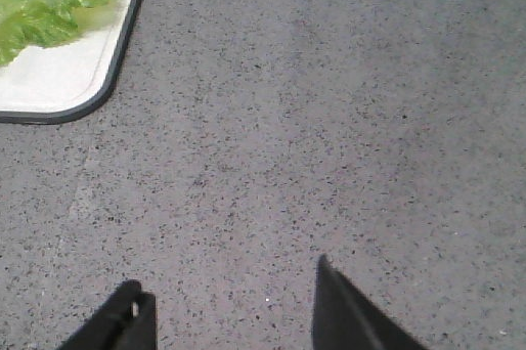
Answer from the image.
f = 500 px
how far is the lettuce @ x=33, y=13 off the gripper centerline, left or right? A rough figure will do. Write numbers in words.
Left: seventeen centimetres
How far is the lettuce @ x=33, y=13 from the tool's pointing line, up or down, in the wrist camera image? A rough figure will do. Write numbers in words.
Up: five centimetres
Forward distance along the tool axis, fingertips to the lettuce @ x=33, y=13? A rough figure will do. Write numbers in words.
Thirty-seven centimetres
